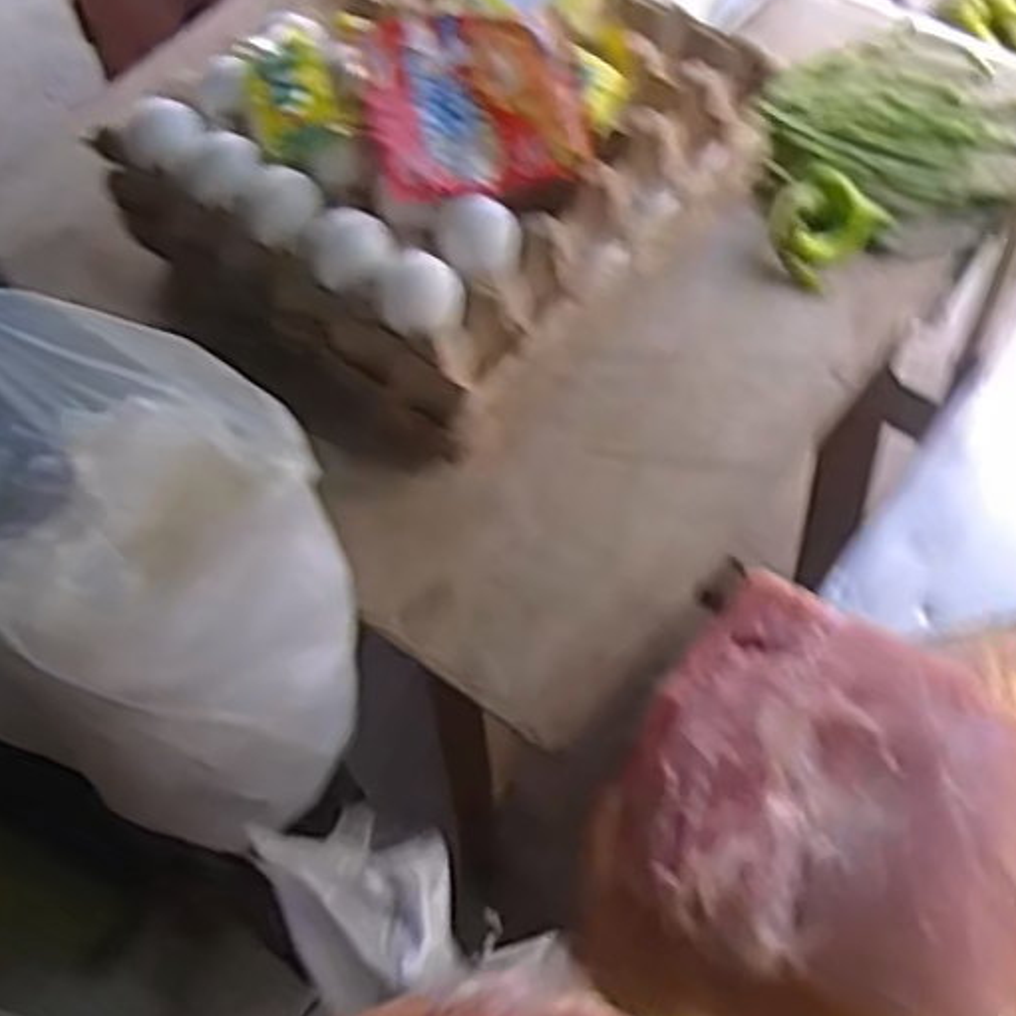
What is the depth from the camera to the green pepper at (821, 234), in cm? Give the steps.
Edges: (776, 260), (863, 190)
Actual size parallel to the image plane ~ 7.1 cm
Size in pixels = sqrt((863 - 776)**2 + (260 - 190)**2) = 112 px
Focal length ~ 1210 px
Depth = focal length * actual size / size in pixels = 1210 * 7.1 / 112 = 76.7 cm
